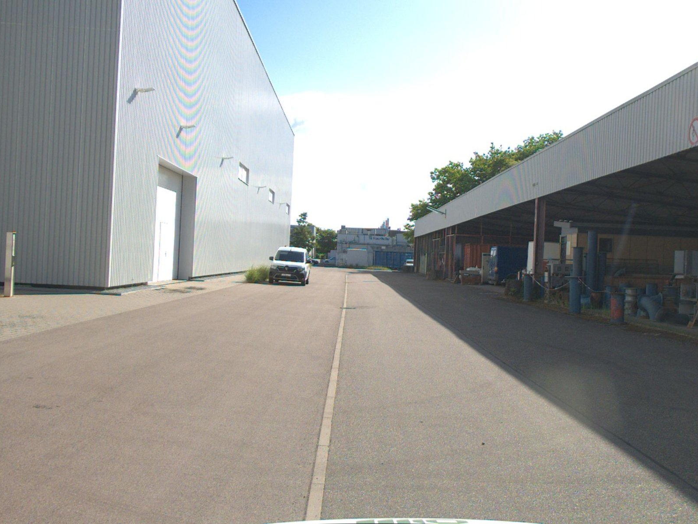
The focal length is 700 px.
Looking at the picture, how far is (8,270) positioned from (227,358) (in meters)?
10.1

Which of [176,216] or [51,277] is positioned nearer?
[51,277]

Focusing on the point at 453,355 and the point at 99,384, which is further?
the point at 453,355

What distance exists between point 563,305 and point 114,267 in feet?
47.3

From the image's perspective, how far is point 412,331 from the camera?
14997 mm

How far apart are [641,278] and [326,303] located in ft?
35.0

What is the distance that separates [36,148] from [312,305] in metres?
9.23

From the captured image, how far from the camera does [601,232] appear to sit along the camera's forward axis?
2900 centimetres

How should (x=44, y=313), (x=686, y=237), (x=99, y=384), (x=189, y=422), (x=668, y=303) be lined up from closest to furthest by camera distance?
(x=189, y=422)
(x=99, y=384)
(x=44, y=313)
(x=668, y=303)
(x=686, y=237)

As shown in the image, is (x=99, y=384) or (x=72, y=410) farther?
(x=99, y=384)

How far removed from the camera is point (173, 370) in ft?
29.0

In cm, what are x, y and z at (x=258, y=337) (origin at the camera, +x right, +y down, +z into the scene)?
(-162, 129, 1273)

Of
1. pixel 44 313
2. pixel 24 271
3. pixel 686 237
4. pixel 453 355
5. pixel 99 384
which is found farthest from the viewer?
pixel 686 237

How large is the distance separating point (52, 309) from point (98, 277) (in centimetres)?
560

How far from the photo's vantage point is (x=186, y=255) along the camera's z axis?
31.6m

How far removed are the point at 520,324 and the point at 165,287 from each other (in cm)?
1334

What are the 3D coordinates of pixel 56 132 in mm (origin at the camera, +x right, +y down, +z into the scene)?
(-8417, -3557, 20621)

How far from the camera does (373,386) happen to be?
28.0ft

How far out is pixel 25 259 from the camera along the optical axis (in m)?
20.5

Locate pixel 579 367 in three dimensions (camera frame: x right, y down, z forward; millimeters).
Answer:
(3414, 1487, 10333)

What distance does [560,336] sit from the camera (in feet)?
46.9

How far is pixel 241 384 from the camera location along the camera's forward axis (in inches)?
324

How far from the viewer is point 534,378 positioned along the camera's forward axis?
9190 mm
